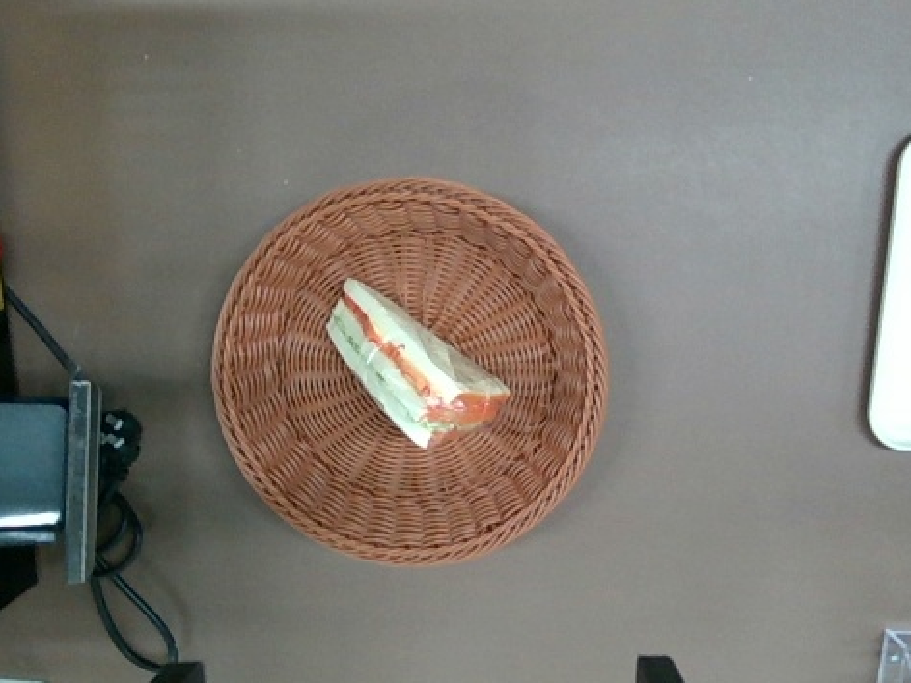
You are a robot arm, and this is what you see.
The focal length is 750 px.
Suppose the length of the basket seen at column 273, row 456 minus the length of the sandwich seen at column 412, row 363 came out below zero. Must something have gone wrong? yes
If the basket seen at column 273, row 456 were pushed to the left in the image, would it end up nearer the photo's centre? no
